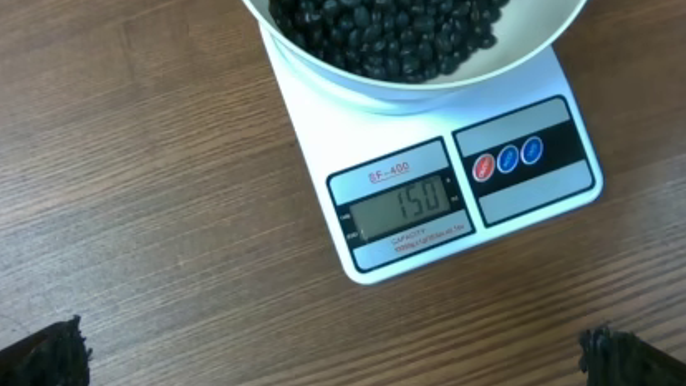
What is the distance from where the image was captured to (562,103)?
294mm

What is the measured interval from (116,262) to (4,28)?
15.9 cm

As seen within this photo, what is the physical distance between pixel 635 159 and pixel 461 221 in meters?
0.116

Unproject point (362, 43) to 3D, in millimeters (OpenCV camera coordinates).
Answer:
(9, -73, 261)

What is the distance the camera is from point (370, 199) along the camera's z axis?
288mm

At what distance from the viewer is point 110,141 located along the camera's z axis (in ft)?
1.020

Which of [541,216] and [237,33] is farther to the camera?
[237,33]

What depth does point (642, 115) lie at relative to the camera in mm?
317

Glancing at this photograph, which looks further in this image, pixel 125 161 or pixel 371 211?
pixel 125 161

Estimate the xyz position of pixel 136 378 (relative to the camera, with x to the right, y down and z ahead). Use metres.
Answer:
(-0.111, 0.100, 0.295)

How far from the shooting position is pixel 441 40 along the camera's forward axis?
266mm

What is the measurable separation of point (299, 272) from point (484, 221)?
10.6 cm

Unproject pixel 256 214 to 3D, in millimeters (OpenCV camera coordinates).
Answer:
(-49, 12, 307)

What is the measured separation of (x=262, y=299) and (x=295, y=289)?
0.019 m

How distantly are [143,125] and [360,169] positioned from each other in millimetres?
131

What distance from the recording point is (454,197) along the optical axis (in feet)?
0.954

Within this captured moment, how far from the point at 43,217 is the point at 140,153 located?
64 mm

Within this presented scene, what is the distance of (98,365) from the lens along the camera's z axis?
11.62 inches

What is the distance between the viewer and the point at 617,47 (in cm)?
32.2

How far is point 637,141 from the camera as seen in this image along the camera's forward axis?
315 millimetres

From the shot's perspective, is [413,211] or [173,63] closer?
[413,211]
